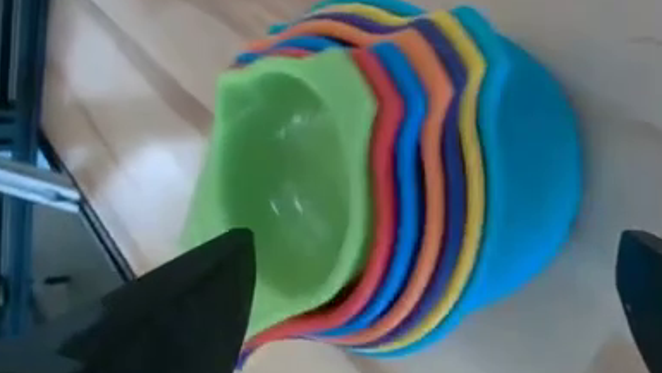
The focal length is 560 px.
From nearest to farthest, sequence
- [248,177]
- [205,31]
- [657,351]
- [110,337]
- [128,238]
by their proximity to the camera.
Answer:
[110,337] → [657,351] → [248,177] → [205,31] → [128,238]

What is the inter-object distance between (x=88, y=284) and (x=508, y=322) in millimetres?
378

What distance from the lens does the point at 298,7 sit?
0.730 ft

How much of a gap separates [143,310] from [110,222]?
1.157 ft

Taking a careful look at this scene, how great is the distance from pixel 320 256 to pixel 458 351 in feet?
0.26

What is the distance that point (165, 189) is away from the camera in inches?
13.10

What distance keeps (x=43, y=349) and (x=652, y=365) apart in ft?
0.30

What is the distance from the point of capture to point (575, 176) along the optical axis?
0.14 meters

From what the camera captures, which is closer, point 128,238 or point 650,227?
point 650,227

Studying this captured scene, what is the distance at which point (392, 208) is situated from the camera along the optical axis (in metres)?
0.10

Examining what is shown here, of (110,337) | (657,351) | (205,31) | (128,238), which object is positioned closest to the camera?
(110,337)

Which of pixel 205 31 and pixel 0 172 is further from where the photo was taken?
pixel 0 172

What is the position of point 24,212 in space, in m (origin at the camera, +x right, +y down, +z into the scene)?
(-0.279, 0.023, 0.543)

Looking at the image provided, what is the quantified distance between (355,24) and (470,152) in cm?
3.7

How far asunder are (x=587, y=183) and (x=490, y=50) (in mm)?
58

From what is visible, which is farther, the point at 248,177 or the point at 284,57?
the point at 248,177

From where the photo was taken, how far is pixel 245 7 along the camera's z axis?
0.821 ft

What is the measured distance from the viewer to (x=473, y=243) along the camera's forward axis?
0.345 feet

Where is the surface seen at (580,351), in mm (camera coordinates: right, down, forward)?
(67, 45, 147)

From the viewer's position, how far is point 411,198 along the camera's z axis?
4.02 inches

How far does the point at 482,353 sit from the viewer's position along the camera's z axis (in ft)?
0.56

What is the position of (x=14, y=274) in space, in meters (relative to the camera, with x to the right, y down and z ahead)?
(-0.302, 0.084, 0.573)

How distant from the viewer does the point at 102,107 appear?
0.40m
